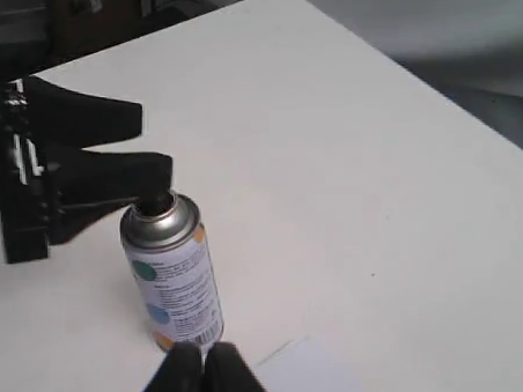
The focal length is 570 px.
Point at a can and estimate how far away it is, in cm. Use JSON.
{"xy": [163, 231], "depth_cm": 36.4}
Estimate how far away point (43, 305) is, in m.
0.531
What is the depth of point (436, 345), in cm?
43.8
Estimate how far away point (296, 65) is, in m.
0.738
